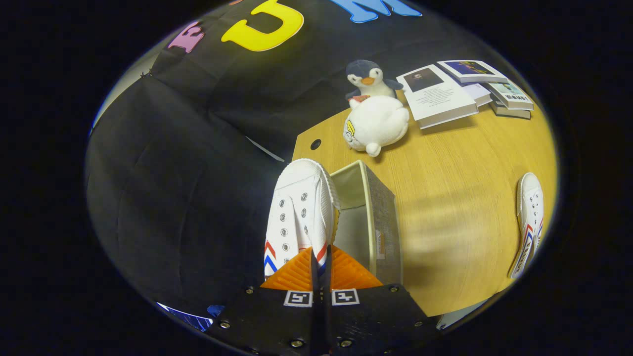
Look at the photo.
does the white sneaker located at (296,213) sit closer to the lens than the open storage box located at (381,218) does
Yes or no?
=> yes
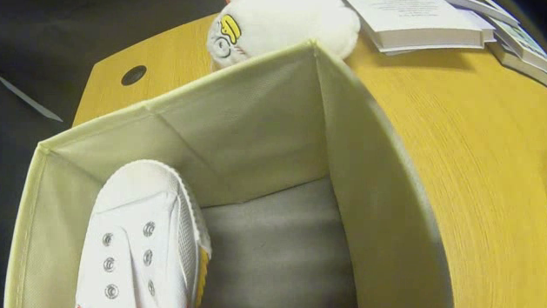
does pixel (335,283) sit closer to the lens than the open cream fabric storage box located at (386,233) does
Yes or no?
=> no
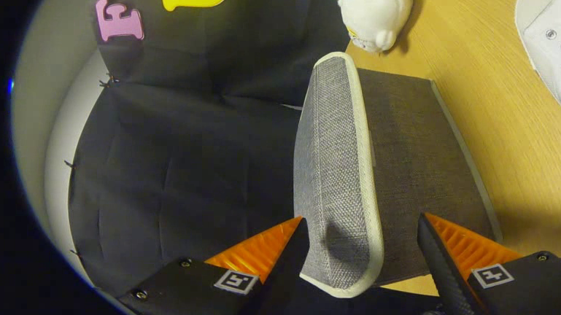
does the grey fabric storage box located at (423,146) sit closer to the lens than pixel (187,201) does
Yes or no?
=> yes
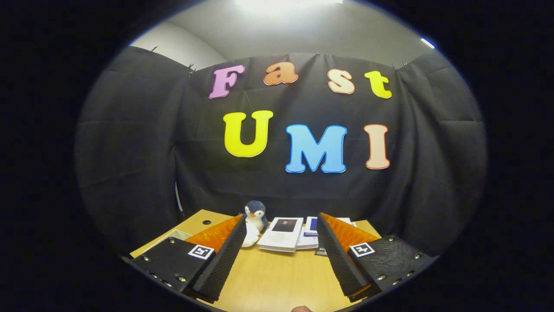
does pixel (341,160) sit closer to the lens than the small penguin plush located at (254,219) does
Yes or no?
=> no
